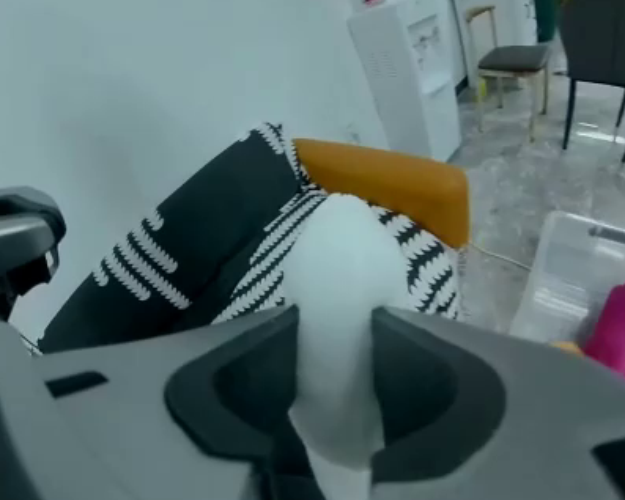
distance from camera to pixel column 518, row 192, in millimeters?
804 millimeters

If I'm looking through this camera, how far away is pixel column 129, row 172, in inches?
24 inches

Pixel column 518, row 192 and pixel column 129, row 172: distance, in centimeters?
149 centimeters

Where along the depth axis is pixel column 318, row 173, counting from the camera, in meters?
0.74 meters

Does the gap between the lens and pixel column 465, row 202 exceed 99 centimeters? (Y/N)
N

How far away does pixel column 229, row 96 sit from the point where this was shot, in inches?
26 inches

